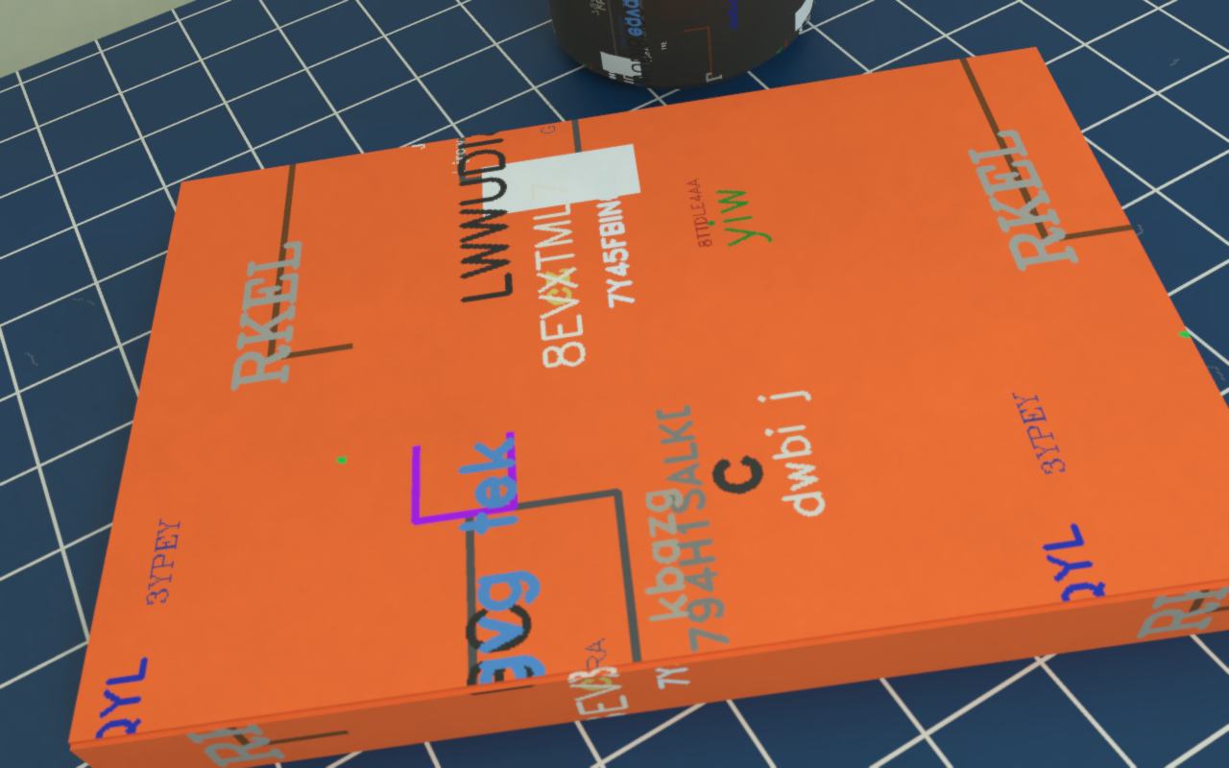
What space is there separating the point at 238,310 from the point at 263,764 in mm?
101

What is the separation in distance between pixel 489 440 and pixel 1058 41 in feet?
0.646

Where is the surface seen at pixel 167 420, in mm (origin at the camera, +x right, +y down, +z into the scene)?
(-94, 8, 249)

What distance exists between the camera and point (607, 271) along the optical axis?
26.0 centimetres

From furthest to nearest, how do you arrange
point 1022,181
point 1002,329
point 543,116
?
point 543,116
point 1022,181
point 1002,329

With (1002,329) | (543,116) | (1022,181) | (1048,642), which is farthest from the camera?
(543,116)

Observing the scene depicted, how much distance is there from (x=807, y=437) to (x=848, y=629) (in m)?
0.041

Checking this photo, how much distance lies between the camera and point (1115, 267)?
24.3cm

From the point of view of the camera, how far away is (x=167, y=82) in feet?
1.172

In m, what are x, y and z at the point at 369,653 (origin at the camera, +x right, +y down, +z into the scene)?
(-0.044, 0.048, 0.209)

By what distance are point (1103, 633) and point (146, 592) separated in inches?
6.92

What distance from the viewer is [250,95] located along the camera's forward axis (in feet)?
1.142

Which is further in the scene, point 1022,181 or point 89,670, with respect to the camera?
point 1022,181

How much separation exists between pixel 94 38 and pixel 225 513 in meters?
0.481

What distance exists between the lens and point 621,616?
0.682 feet

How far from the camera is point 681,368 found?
24.1 centimetres

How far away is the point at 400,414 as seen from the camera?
0.795 feet

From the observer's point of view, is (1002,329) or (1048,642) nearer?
(1048,642)

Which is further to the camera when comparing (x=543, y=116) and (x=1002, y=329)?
(x=543, y=116)

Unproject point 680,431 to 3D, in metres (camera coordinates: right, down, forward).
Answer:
(0.013, 0.009, 0.231)

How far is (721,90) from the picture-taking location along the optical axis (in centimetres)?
32.3

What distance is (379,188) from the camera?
0.287 m

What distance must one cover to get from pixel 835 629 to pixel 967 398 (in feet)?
0.183
